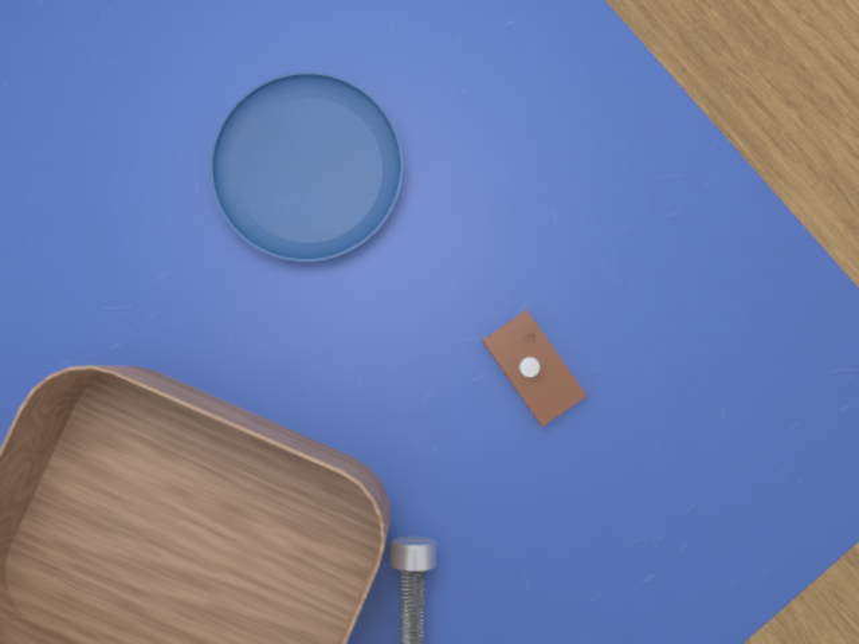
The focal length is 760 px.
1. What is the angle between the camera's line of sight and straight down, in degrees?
4
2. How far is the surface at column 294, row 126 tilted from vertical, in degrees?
90
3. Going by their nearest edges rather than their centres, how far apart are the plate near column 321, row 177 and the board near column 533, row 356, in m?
0.13
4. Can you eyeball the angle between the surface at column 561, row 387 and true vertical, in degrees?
90
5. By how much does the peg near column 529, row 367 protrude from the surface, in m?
0.01
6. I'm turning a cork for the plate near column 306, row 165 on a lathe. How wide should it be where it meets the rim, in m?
0.16
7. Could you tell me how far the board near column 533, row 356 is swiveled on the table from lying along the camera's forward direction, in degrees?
36
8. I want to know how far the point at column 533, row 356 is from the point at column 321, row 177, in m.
0.24
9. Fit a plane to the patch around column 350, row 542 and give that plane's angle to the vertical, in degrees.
90
